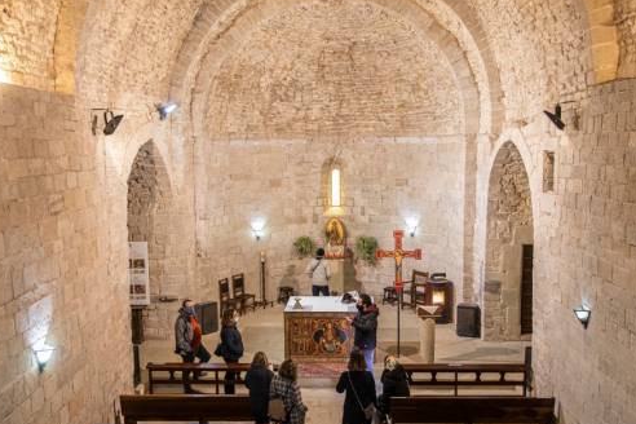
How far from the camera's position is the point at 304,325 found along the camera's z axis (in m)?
10.8

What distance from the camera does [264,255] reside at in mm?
15068

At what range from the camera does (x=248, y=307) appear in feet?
48.0

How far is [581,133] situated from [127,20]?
616 cm

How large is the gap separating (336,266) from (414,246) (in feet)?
6.40

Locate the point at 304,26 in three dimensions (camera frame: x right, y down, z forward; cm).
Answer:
(-29, -400, 1329)

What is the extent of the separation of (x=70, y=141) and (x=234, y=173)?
24.8 feet

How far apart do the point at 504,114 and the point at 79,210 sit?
770 cm

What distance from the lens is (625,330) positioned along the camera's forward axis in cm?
619

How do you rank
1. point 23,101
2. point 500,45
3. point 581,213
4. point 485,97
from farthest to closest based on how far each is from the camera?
point 485,97 → point 500,45 → point 581,213 → point 23,101

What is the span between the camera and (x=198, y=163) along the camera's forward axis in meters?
13.1

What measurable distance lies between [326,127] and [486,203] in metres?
4.63

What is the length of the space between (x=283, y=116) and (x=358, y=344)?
22.0 ft

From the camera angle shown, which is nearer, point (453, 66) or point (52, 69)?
point (52, 69)

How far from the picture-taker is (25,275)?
594 cm

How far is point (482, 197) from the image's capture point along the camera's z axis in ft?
40.9

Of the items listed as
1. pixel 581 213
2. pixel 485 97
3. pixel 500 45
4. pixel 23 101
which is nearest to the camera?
pixel 23 101

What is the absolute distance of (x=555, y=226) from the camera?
27.2 ft

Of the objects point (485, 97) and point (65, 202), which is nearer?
point (65, 202)

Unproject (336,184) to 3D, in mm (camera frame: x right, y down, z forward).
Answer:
(468, -692, 15298)

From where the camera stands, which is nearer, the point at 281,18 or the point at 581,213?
the point at 581,213

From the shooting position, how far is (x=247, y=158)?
14.7 m

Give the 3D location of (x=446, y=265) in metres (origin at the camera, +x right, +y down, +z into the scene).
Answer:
(2.98, 1.24, 14.21)
